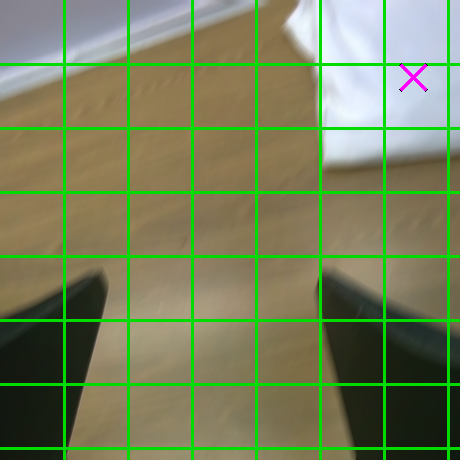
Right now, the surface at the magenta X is 32 cm from the gripper tips.
